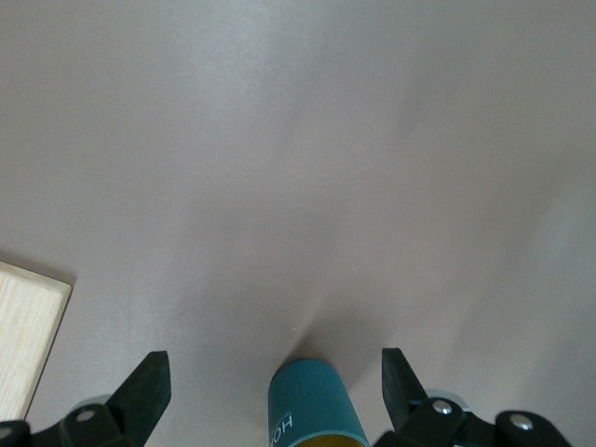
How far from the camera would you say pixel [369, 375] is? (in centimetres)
36.8 centimetres
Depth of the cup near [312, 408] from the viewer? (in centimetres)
28.9 centimetres
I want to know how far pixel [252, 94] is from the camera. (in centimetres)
29.4 centimetres
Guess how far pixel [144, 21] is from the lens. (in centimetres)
27.2 centimetres
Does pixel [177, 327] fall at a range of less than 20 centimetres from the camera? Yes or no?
no
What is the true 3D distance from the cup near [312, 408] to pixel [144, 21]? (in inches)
12.9 inches
